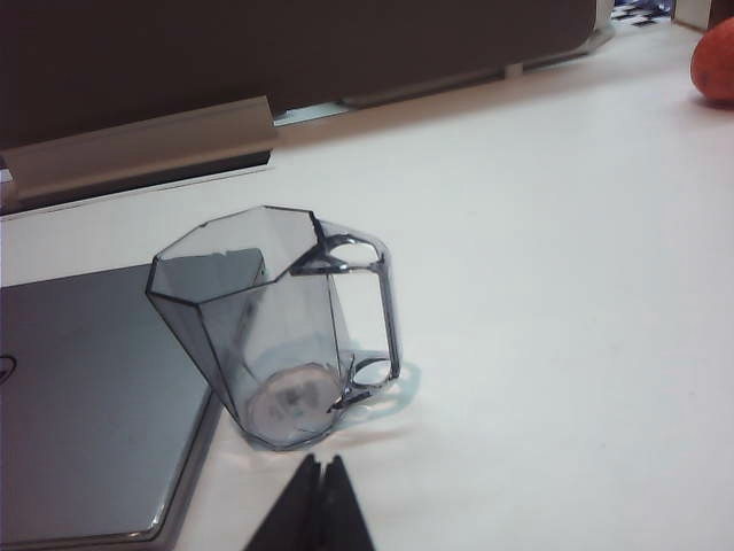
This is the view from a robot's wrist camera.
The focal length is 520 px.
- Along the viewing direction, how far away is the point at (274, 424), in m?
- 0.253 m.
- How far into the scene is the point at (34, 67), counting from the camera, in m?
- 0.658 m.
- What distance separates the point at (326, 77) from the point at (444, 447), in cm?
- 54.9 cm.
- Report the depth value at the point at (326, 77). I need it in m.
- 0.673 m.
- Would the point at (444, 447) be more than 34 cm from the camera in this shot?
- No.
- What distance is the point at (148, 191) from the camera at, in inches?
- 24.4 in.
